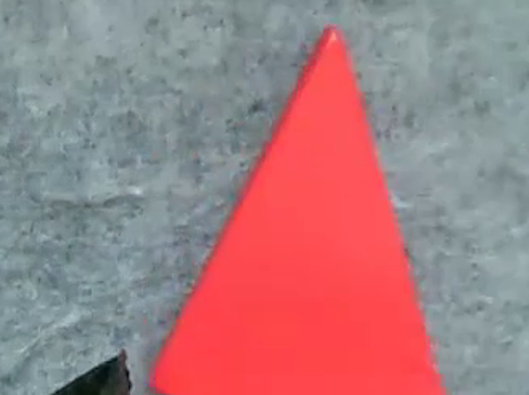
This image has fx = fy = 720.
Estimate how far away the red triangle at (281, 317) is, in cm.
12.1
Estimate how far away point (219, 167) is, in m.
0.126
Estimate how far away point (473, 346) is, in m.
0.132
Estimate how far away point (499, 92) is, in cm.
12.0
